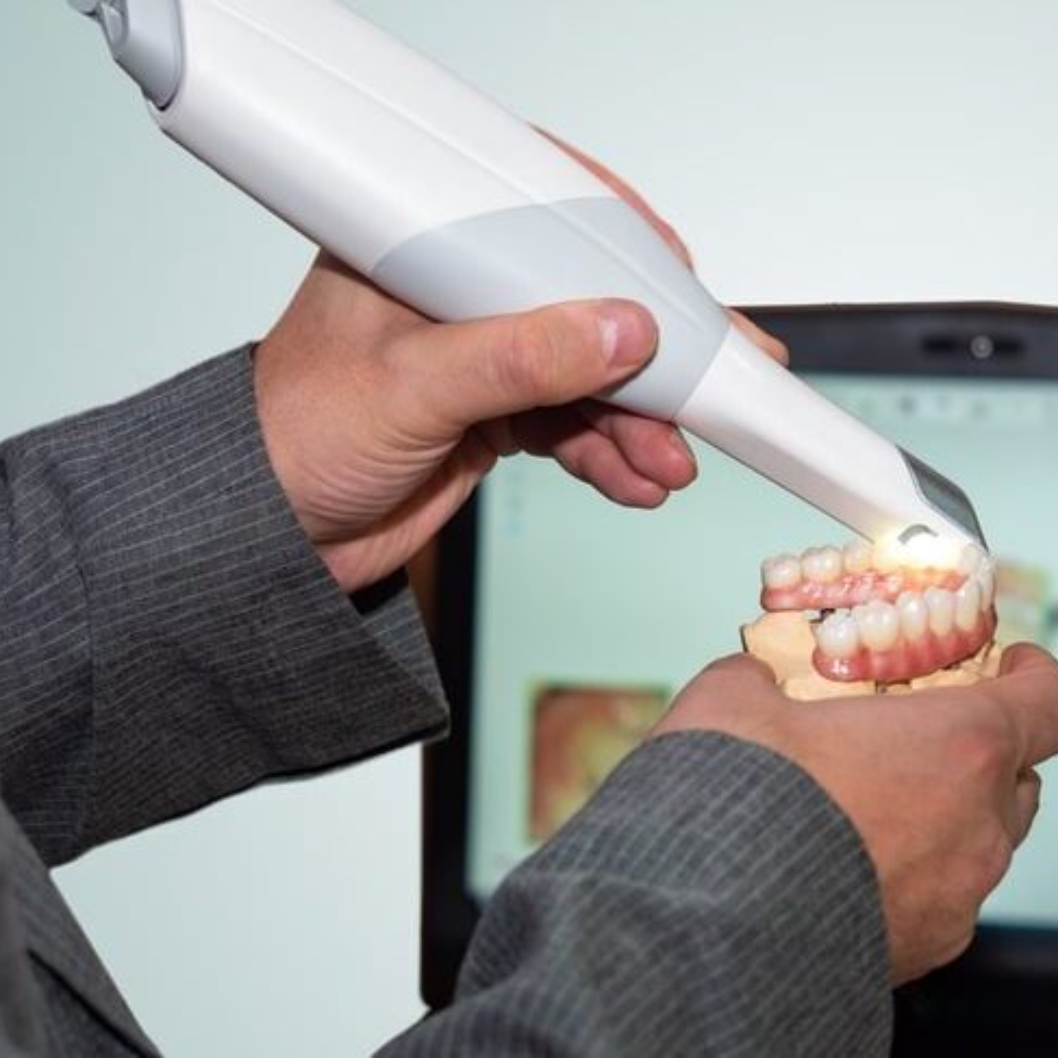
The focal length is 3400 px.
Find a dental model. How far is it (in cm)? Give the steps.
Position in the image: (876, 620)
Edge pixels: (741, 631), (996, 609)
Apparent size = sqrt((996 - 741)^2 + (631 - 609)^2) = 256 px
Real size ≈ 6.3 cm
Distance = focal length * real size / apparent size = 3400 * 6.3 / 256 = 83.7 cm
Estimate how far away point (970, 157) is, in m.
1.200
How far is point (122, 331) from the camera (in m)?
1.251
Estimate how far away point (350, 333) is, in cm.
87.4
